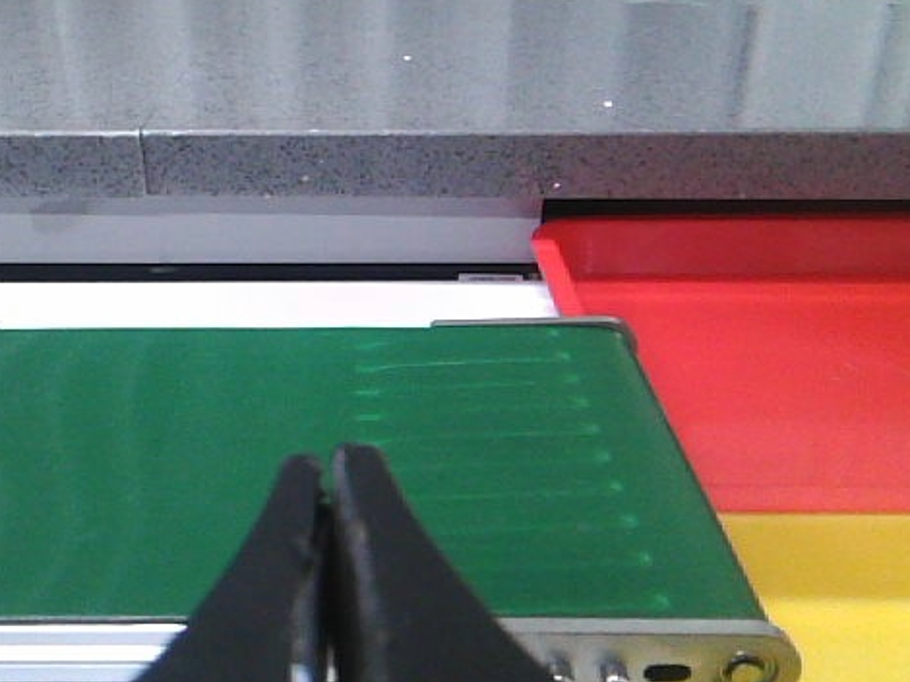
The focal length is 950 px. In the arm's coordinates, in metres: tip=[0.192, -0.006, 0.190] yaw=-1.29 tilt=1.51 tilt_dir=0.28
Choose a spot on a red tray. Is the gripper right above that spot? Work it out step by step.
Red tray: at (794, 367)
Spot straight below the gripper: below the image
Offset right in the image ≈ 0.213 m
Offset up in the image ≈ 0.310 m
Image right, in the arm's axes = (cos(yaw), sin(yaw)) = (cos(-1.29), sin(-1.29)) = (0.277, -0.961)
Image up, in the arm's axes = (-sin(yaw), cos(yaw)) = (0.961, 0.277)
Move = offset right × image right + offset up × image up = 0.213 × (0.277, -0.961) + 0.310 × (0.961, 0.277) = (0.357, -0.119) m
Goal = tip + move = (0.192, -0.006) + (0.357, -0.119) = (0.549, -0.125) m
Distance to move = √(0.357² + (-0.119)²) = 0.376 m
Lined up (within 0.02 m)? 0.376 ≥ 0.02, so no
